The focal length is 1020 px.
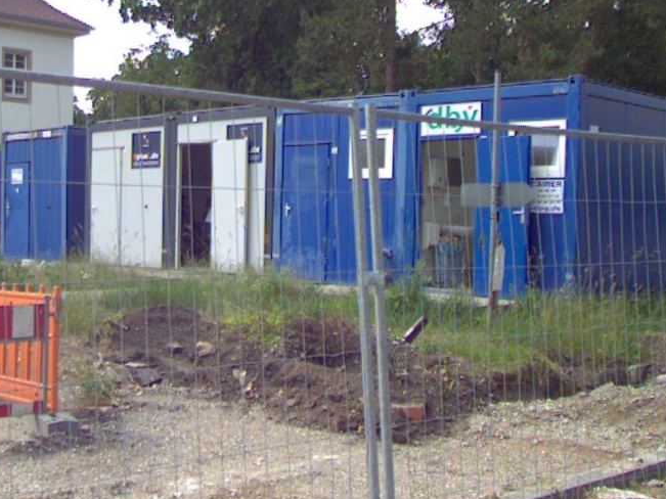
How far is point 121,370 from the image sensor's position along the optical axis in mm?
9805

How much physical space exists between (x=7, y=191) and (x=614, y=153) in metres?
12.8

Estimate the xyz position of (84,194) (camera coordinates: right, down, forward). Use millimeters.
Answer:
(-5044, -1078, 20296)

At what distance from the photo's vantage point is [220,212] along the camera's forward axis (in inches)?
663

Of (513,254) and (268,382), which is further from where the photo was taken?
(513,254)

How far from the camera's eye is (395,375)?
8996mm

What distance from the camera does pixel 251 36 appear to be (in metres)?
64.6

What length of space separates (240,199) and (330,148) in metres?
1.78

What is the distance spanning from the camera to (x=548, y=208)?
13.5 metres

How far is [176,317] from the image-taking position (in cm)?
1146

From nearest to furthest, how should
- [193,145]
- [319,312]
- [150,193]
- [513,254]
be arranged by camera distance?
[319,312] < [513,254] < [150,193] < [193,145]

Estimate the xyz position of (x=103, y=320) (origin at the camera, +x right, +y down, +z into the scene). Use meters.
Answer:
(-2.58, 0.79, 11.32)

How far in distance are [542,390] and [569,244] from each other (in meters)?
3.52

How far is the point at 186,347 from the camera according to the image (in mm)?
10803

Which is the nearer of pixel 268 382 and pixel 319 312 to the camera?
pixel 268 382

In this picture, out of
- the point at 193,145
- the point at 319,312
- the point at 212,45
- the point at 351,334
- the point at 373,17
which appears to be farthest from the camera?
the point at 212,45

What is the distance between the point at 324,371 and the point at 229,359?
1.05 meters

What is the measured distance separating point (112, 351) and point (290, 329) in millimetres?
1860

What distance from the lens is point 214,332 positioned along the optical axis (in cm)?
1118

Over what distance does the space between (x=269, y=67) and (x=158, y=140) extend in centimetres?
4845

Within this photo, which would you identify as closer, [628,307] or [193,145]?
[628,307]

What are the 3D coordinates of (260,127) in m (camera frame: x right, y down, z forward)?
(-1.18, -1.90, 16.47)

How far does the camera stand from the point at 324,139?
15.6 metres
